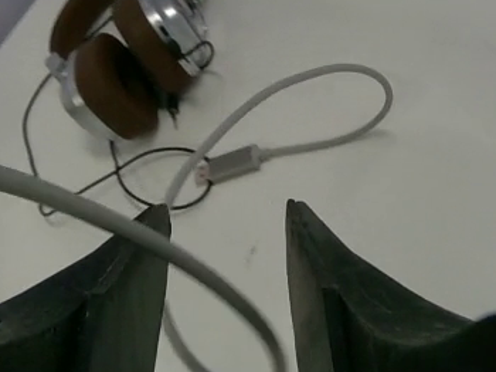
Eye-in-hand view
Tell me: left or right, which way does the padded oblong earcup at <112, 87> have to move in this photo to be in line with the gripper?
Right
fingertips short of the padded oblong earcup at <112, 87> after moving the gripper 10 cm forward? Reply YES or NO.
YES
